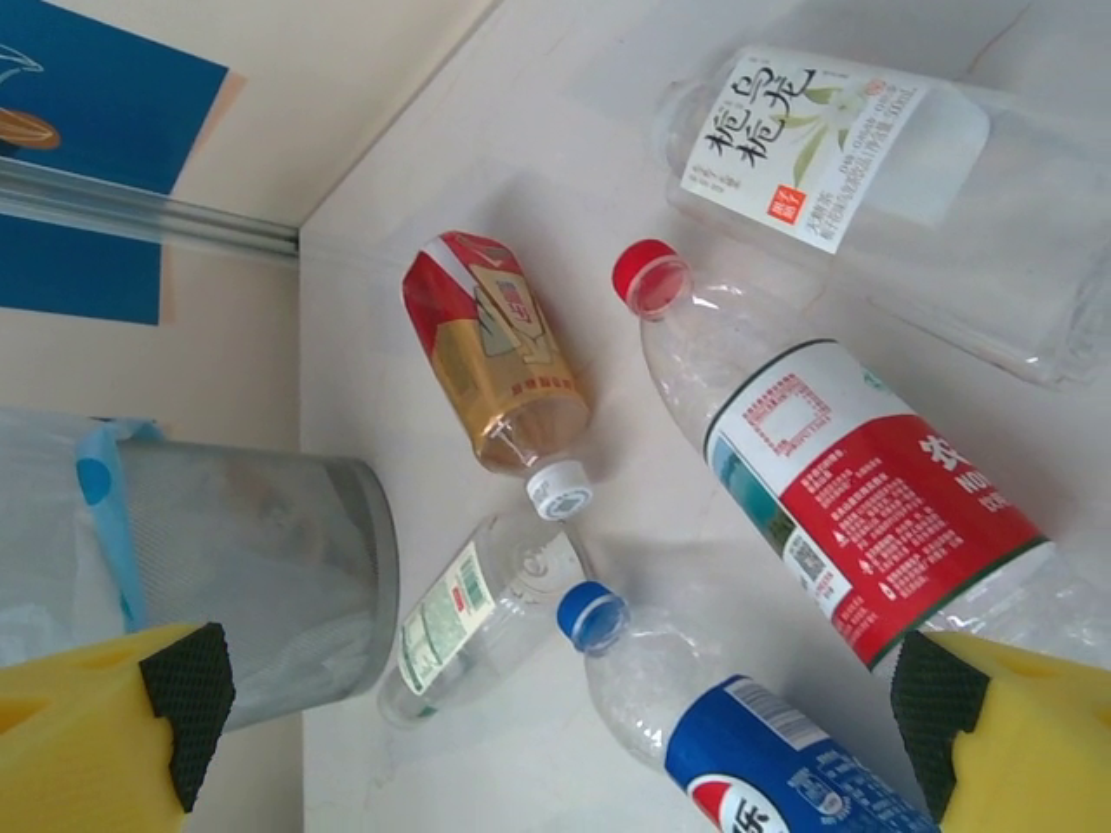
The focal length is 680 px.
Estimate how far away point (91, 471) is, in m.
0.417
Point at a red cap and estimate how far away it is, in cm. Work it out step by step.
Location: (643, 252)
Opposite edges: (614, 285), (663, 243)
Apparent size = sqrt((663 - 614)**2 + (285 - 243)**2) = 65 px
Real size ~ 2.8 cm
Depth = focal length * real size / apparent size = 680 * 2.8 / 65 = 29.3 cm
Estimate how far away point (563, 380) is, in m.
0.356
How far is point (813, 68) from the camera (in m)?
0.233
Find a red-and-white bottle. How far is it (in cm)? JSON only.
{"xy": [893, 530], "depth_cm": 19.2}
